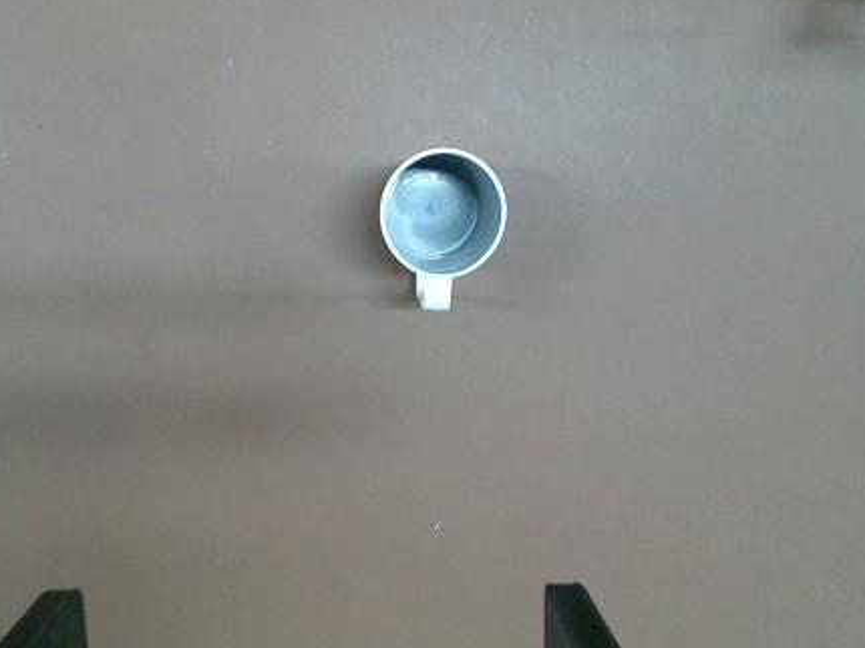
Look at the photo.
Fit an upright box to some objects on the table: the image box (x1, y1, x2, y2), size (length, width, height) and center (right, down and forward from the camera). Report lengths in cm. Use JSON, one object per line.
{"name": "white mug", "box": [380, 149, 507, 310], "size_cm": [10.8, 8.8, 4.5], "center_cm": [0.1, -7.4, 57.4]}

